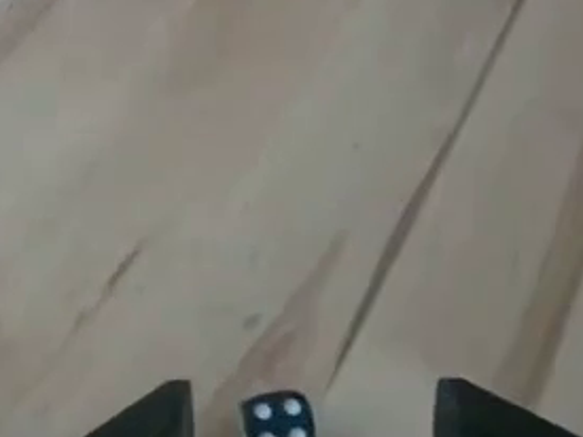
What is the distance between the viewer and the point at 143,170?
0.177m

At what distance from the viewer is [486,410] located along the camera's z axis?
0.092 meters

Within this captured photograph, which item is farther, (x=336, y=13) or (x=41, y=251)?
(x=336, y=13)

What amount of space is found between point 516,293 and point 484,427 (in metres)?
0.089

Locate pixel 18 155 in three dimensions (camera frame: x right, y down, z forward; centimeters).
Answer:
(-7.0, -1.6, 17.5)

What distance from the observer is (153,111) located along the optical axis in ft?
0.613

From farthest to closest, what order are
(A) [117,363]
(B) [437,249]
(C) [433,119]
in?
(C) [433,119] > (B) [437,249] > (A) [117,363]

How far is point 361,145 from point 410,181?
0.054 ft

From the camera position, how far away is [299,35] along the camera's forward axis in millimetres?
207

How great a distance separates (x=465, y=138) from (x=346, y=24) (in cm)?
5.1

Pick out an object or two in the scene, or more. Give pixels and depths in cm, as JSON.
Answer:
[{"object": "small black die", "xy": [283, 433], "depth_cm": 13.8}]

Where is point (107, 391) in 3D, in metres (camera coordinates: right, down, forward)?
(-0.041, 0.038, 0.146)

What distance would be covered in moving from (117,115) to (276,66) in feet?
0.155

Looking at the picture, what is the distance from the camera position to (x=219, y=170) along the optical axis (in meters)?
0.179

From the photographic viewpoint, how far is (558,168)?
0.192 metres

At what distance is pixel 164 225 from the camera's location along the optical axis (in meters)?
0.169

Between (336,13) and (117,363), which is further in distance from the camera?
(336,13)

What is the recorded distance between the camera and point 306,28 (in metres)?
0.209
